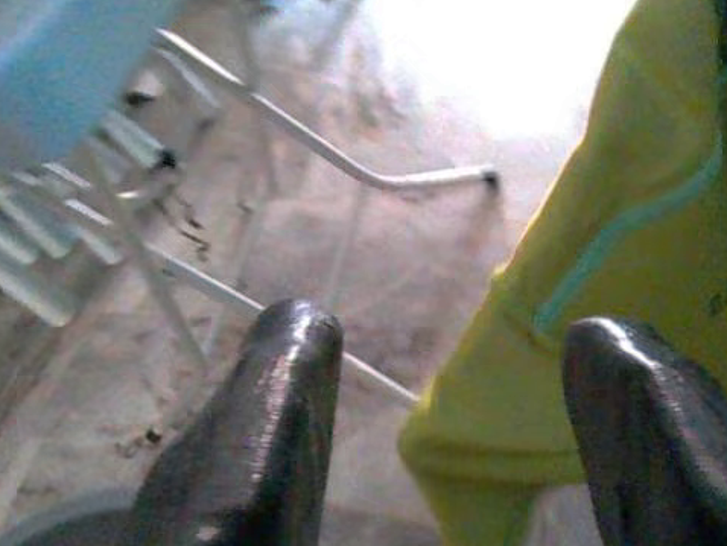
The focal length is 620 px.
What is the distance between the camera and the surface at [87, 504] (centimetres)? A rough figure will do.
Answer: Maybe 32 centimetres.
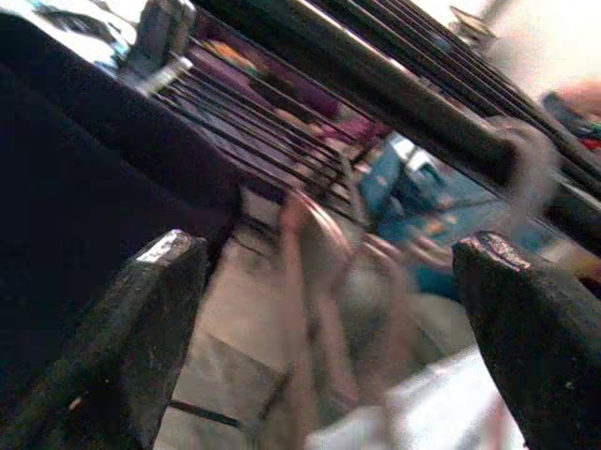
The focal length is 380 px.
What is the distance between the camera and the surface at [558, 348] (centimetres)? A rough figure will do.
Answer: Maybe 6 centimetres.
